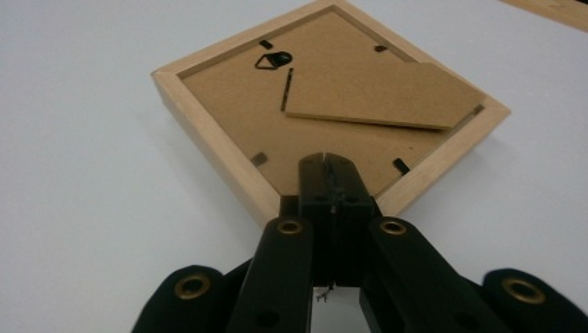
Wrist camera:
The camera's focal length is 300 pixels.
Of the thin fold-out stand seen at (388, 97) and point (260, 165), which lies nearer to the camera? Answer: point (260, 165)
Find the depth of point (169, 90). Give it in m. Digits only. Answer: 0.123
Now find how far the thin fold-out stand seen at (388, 97) is from point (169, 90). Give it in m. Digits only. Answer: 0.092
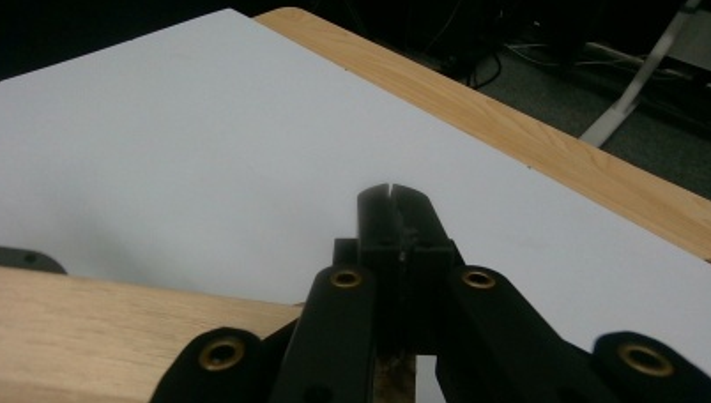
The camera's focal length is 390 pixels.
Of the block seen at (91, 334) and point (667, 266), which lies nearer to the camera? Answer: block seen at (91, 334)
Find the depth of point (407, 89). Give it in m. Digits only. Answer: 0.408
Now find how far point (533, 197) is from the block seen at (91, 334). Give it in m. Digits only. Answer: 0.280
